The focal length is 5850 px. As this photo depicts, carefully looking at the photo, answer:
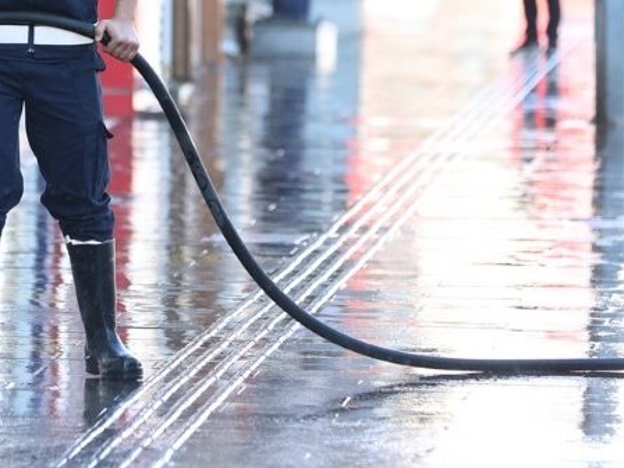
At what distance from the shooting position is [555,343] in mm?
17689

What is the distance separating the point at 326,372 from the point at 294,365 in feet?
0.83

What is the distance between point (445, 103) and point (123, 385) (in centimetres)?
2135

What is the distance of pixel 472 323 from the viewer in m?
18.6

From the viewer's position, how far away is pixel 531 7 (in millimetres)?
47703

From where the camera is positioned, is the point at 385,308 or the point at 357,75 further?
the point at 357,75

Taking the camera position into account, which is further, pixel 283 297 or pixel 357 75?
pixel 357 75

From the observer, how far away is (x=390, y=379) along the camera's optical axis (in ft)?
54.0

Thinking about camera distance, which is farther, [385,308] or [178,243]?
[178,243]

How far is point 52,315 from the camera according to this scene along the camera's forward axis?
18848mm

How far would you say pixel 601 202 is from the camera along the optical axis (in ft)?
84.9

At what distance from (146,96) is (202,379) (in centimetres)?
2165

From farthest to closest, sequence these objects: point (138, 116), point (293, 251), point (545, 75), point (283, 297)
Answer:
point (545, 75), point (138, 116), point (293, 251), point (283, 297)

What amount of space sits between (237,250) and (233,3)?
3135 centimetres

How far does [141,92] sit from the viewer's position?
37.9 metres

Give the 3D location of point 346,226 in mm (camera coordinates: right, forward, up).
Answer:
(141, 24235, 32)

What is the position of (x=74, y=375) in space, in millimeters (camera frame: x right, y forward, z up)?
(-666, 16411, -397)

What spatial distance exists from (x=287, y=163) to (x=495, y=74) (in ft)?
43.5

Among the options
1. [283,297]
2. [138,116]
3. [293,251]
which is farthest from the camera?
[138,116]

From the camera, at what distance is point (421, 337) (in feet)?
59.1

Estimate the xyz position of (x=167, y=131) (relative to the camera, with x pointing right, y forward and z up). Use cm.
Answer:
(-82, 3325, 58)

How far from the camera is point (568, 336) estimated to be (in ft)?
59.0

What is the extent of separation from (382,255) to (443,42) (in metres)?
29.0
